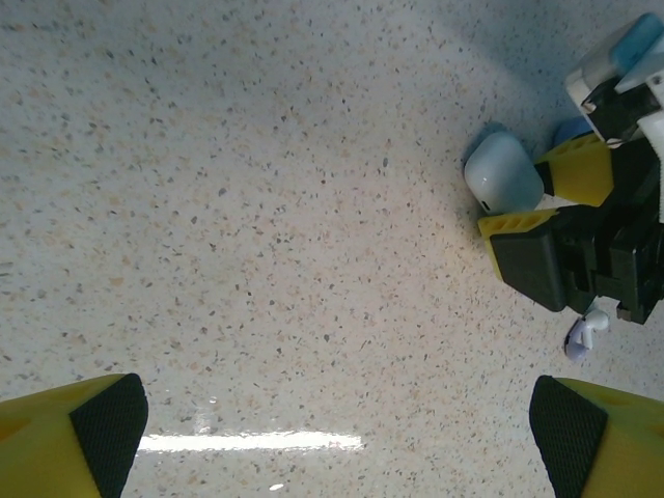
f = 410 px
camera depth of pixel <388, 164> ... 235 mm.
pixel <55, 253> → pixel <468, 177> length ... 225 mm.
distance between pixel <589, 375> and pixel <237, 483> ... 296 mm.
